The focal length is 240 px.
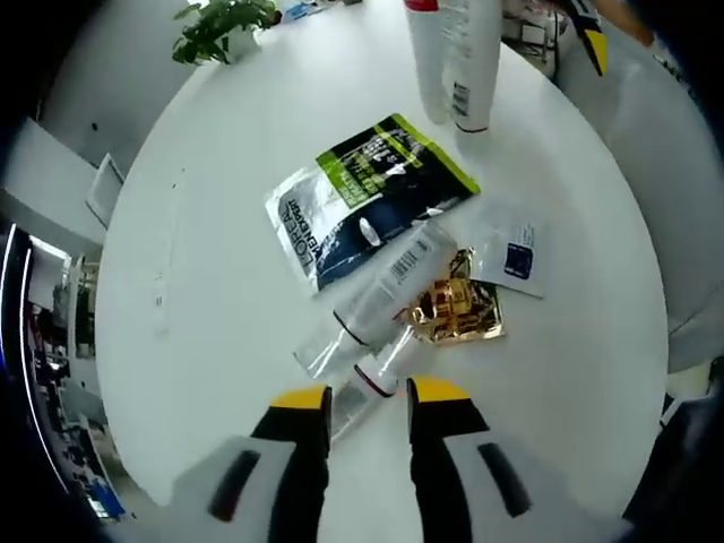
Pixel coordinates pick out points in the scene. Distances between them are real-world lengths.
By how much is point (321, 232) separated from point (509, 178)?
162 millimetres

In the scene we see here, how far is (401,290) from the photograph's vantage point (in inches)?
5.21

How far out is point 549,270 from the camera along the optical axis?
0.14 m

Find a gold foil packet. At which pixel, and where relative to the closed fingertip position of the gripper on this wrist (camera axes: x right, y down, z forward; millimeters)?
[458,308], offset (62, -26, 22)

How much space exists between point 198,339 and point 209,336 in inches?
0.84

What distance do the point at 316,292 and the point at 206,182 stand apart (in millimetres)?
243

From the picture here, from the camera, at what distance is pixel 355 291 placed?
141 millimetres

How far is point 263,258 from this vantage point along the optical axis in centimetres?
19.6

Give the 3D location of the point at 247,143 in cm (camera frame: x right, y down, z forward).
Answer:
(-15.9, -16.9, 25.5)

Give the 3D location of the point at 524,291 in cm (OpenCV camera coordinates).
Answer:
(10.9, 1.4, 13.9)

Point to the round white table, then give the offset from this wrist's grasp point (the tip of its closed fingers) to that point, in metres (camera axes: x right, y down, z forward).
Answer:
(226, 339), offset (-0.126, 0.013, 0.062)

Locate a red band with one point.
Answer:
[373,384]

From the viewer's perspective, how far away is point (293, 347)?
0.17 meters

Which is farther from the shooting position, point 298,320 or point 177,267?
point 177,267

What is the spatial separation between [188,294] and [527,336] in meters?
0.32

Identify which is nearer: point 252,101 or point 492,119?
point 492,119

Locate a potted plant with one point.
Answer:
(221,28)

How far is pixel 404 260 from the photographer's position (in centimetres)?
13.4

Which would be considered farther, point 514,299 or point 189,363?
point 189,363

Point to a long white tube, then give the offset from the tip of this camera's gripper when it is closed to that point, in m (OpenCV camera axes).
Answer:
(390, 283), offset (0.016, -0.043, 0.009)

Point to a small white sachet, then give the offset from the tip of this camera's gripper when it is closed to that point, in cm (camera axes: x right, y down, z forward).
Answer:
(509, 255), offset (10.1, -6.1, 2.1)

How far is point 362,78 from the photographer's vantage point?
0.785ft

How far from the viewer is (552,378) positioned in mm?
118
